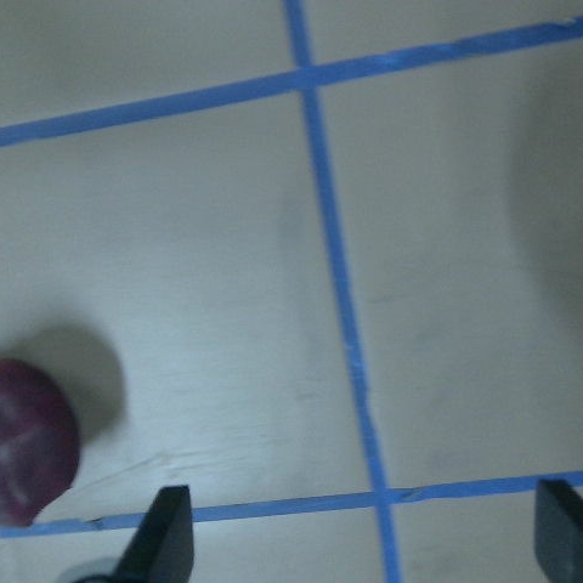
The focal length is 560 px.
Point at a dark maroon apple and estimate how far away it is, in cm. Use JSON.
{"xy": [4, 442], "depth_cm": 30.3}
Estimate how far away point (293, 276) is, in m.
0.310
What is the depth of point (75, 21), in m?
0.289
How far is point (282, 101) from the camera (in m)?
0.290
